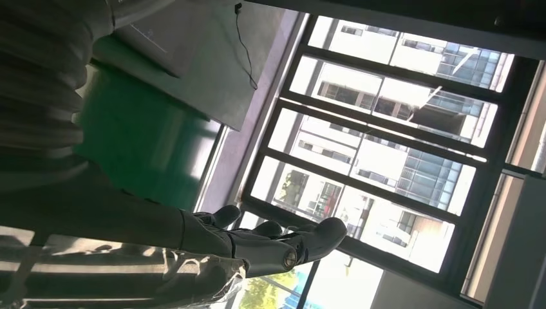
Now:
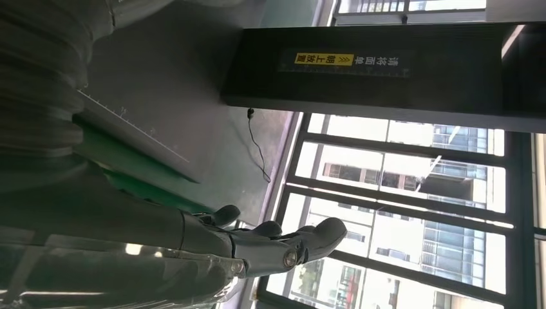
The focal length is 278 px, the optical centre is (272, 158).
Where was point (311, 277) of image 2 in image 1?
[295, 189]
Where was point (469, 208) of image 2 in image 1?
[454, 141]
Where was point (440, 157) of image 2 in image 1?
[440, 88]
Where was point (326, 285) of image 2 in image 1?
[307, 197]
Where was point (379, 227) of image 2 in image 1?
[365, 151]
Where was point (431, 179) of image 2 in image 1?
[425, 110]
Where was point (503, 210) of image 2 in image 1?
[483, 145]
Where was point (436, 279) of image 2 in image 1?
[407, 201]
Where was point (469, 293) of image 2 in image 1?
[432, 215]
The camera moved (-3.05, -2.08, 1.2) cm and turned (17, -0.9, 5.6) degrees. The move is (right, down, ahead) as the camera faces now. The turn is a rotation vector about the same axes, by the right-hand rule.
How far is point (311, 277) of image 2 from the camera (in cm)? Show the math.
Same point in image 1: (295, 189)
Lens distortion: small
Without the rotation = (295, 189) rotated by (-17, 0.9, -5.6) degrees = (309, 275)
Shift in x = 309 - 311 = -2 px, too small to triangulate
Estimated depth ≈ 253.0 cm
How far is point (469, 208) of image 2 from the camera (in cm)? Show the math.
Same point in image 1: (454, 141)
Lens distortion: small
Without the rotation = (454, 141) rotated by (-17, 0.9, -5.6) degrees = (465, 206)
Shift in x = 465 - 469 = -4 px, too small to triangulate
Estimated depth ≈ 231.9 cm
